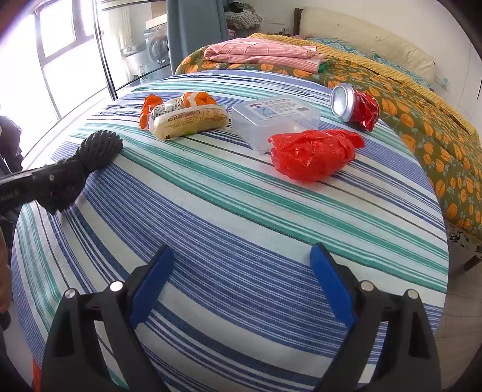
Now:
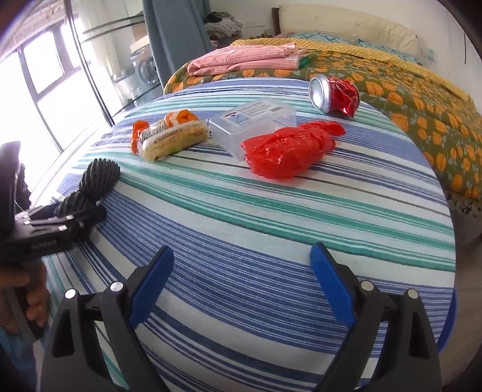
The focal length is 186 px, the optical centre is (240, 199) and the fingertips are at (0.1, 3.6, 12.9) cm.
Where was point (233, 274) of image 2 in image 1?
[251, 275]
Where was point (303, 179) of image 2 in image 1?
[324, 185]
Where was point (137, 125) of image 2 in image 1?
[149, 99]
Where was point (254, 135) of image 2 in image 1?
[281, 132]
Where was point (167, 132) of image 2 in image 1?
[184, 111]
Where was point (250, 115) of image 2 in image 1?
[277, 110]
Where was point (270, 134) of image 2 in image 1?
[298, 134]
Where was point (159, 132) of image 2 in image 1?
[175, 111]
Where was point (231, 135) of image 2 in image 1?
[254, 127]
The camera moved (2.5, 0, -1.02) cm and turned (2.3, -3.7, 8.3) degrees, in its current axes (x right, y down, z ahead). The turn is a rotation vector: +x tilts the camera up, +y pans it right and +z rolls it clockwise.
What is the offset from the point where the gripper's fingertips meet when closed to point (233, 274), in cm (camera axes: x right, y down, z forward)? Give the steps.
Match in image 1: (251, 275)
Lens distortion: small
Corrected for the turn = (251, 275) rotated by (-2.3, 3.7, -8.3) degrees = (275, 281)
Disparity in x = 275 - 233 = 42 px
Pixels from centre = 275 - 240 = 35 px
Depth = (focal length * move right - pixels from centre * move ahead) / disparity = (186 * 2.5 - 35 * (-1.02)) / 42 = (465 - (-35.7)) / 42 = 500.7 / 42 = 11.9 cm
Right of the camera ≈ -0.5 cm
Down from the camera ≈ 5.1 cm
Offset = (right, down, depth) - fingertips = (-0.5, 5.1, 11.9) - (0.1, 3.6, 12.9) = (-0.6, 1.5, -1.0) cm
Would closing now pinch that exact spot? maybe
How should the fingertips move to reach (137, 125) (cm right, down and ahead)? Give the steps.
Match in image 1: (149, 99)
Lens distortion: noticeable, but triangulation still works here
Corrected for the turn = (149, 99) rotated by (-2.3, 3.7, -8.3) degrees = (153, 124)
Disparity in x = 153 - 137 = 16 px
Pixels from centre = 153 - 240 = -87 px
Depth = (focal length * move right - pixels from centre * move ahead) / disparity = (186 * 2.5 - (-87) * (-1.02)) / 16 = (465 - 88.74) / 16 = 376.26 / 16 = 23.5 cm
Right of the camera ≈ -15.7 cm
Down from the camera ≈ -11.3 cm
Offset = (right, down, depth) - fingertips = (-15.7, -11.3, 23.5) - (0.1, 3.6, 12.9) = (-15.8, -14.9, 10.6) cm
Would closing now pinch that exact spot? no
